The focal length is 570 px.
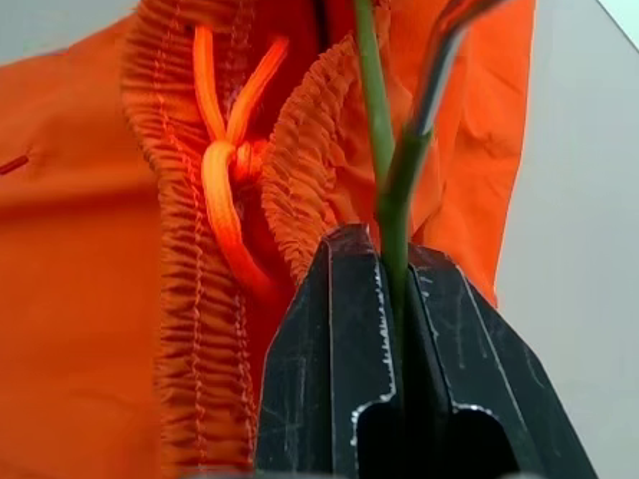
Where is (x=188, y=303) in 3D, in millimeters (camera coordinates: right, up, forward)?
(-24, -12, 108)

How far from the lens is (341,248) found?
7.8 centimetres

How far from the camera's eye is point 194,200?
0.377ft

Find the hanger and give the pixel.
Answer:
(460, 17)

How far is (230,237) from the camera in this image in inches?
4.24

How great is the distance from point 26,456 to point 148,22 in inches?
5.24

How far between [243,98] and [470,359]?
3.27 inches

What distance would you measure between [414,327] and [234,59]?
8.8 centimetres

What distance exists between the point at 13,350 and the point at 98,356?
2.6 centimetres

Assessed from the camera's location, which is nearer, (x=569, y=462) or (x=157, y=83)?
(x=569, y=462)

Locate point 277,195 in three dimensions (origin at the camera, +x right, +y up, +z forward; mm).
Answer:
(-8, 8, 109)

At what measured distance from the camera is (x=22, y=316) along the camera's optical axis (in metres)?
0.191

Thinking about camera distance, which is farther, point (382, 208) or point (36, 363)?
point (36, 363)

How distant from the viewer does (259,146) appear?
0.119 m

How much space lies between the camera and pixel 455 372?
6.2 centimetres

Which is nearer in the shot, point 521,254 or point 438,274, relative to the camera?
point 438,274

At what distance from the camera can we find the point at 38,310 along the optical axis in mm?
193

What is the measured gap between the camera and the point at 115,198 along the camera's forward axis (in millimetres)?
213
